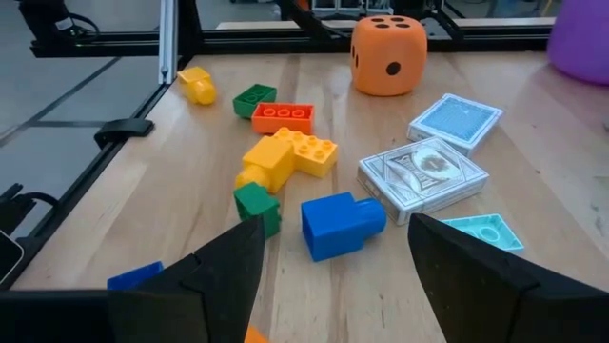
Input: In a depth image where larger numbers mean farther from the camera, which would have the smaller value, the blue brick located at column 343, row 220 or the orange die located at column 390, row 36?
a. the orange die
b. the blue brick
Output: b. the blue brick
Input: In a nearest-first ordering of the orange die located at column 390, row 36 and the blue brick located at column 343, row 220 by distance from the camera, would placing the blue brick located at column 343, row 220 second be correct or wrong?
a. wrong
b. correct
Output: a. wrong
